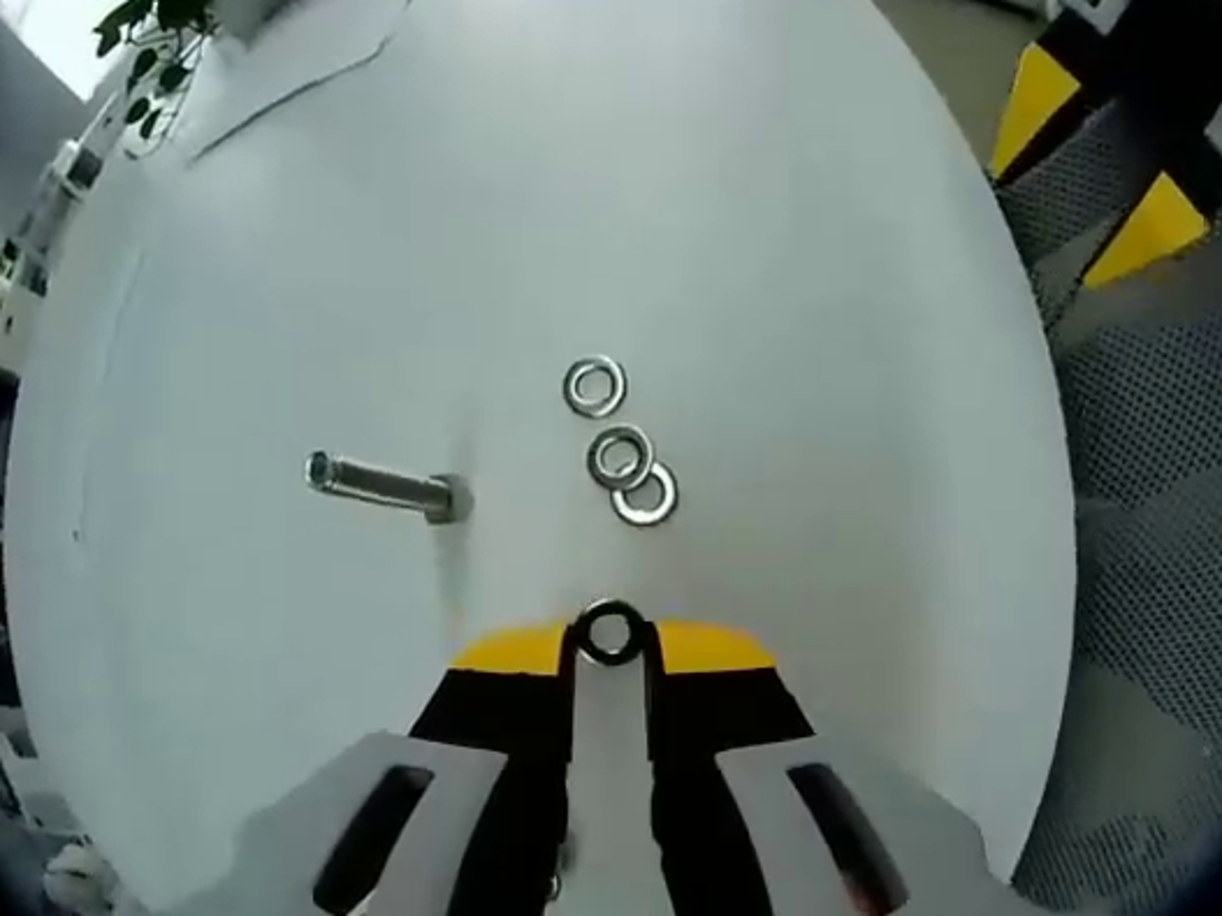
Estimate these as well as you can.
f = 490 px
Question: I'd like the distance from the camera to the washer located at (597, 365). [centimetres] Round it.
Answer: 15 cm

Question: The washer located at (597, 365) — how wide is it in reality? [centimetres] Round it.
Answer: 2 cm

